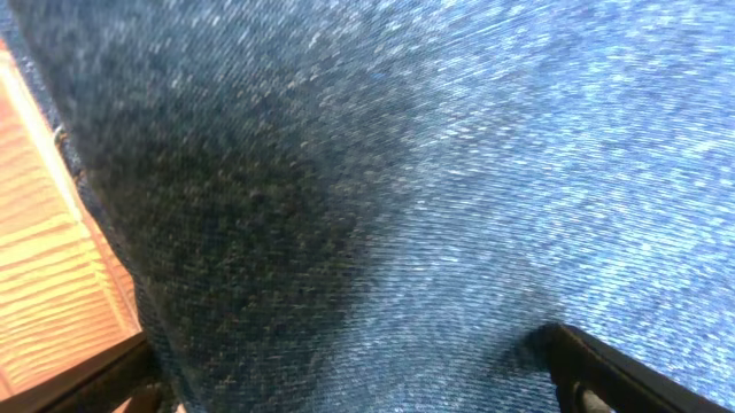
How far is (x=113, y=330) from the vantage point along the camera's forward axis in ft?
0.641

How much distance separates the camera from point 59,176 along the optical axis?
7.07 inches

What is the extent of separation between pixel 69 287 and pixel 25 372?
4.9 centimetres

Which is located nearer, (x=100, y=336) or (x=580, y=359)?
(x=580, y=359)

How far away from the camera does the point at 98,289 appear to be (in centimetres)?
19.1

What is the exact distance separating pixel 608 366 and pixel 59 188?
229 mm

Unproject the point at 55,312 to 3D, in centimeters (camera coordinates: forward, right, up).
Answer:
(18.8, -15.9, -5.4)

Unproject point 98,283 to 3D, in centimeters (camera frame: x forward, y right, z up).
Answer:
(19.1, -14.0, -4.0)

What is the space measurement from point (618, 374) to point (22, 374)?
258mm

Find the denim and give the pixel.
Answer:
(436, 172)

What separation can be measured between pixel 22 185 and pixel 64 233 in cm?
2.9

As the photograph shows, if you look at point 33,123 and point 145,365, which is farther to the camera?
point 33,123

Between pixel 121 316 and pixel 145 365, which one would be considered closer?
pixel 145 365

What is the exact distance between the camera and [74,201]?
0.600ft

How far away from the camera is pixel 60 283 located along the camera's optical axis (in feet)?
0.611

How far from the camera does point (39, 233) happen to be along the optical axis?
0.181 metres

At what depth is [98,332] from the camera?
194mm

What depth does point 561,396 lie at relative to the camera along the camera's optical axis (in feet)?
0.298
